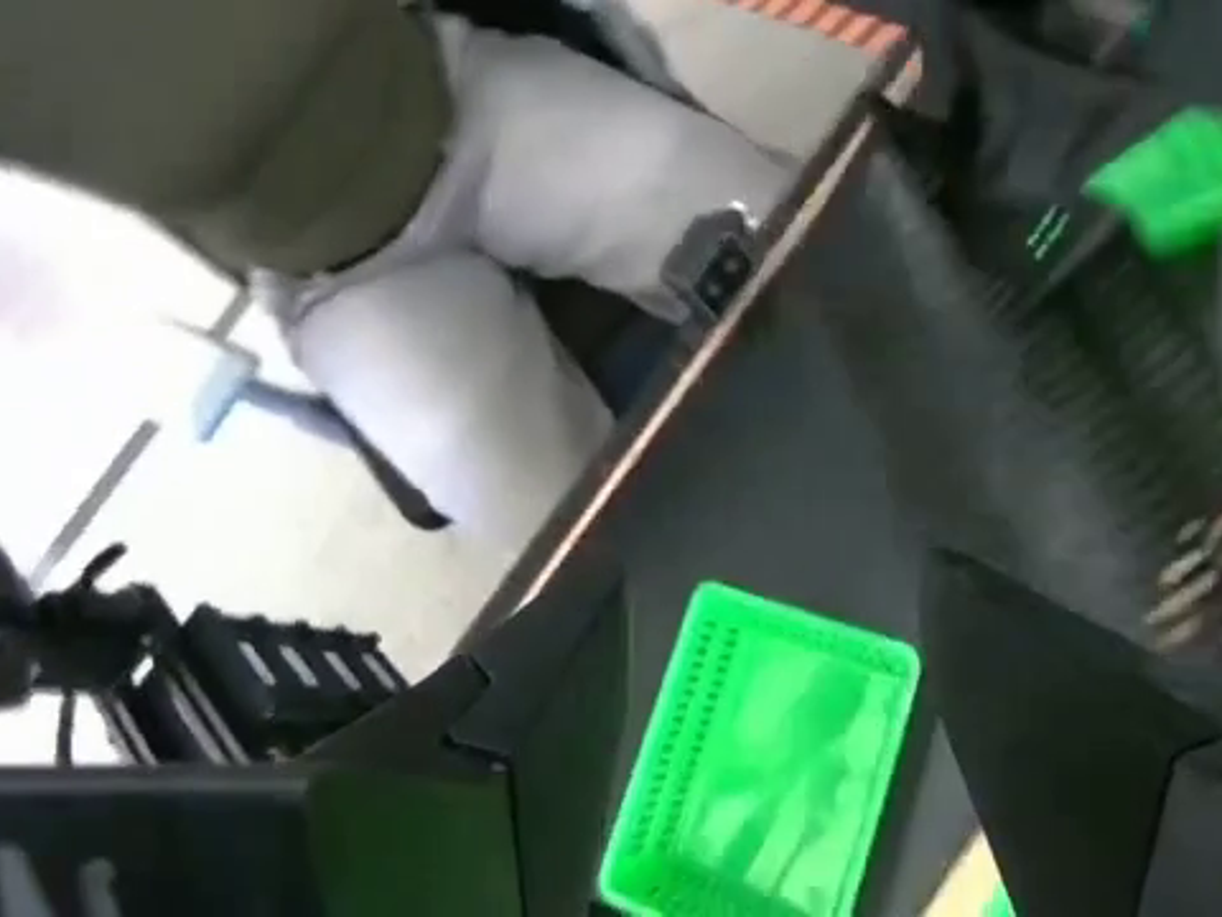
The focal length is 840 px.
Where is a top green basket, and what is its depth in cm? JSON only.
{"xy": [754, 803], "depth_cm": 42.8}
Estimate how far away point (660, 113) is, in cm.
86.3
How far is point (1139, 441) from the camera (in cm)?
42.1
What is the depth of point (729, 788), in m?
0.434
